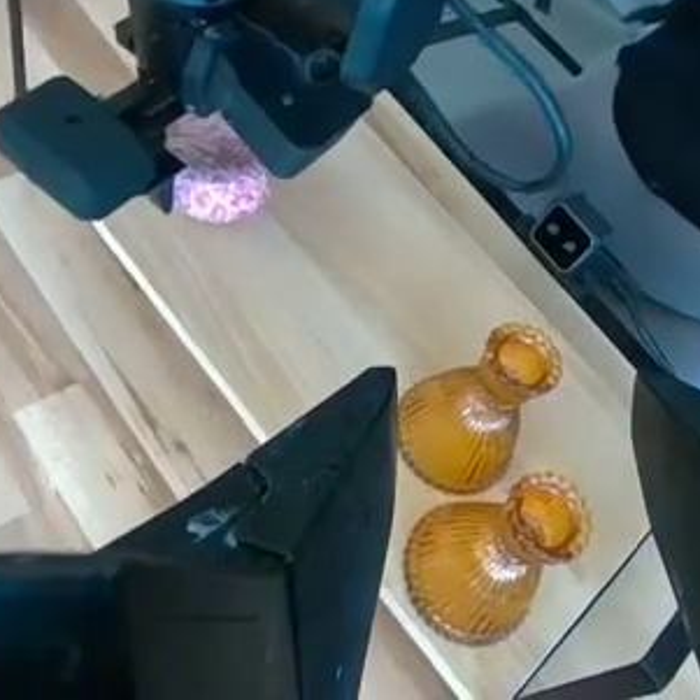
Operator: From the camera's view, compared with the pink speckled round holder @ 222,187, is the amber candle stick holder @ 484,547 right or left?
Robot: right
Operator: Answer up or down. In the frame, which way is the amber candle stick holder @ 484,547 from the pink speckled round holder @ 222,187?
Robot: down
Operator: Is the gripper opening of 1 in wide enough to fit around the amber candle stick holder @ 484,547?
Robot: no
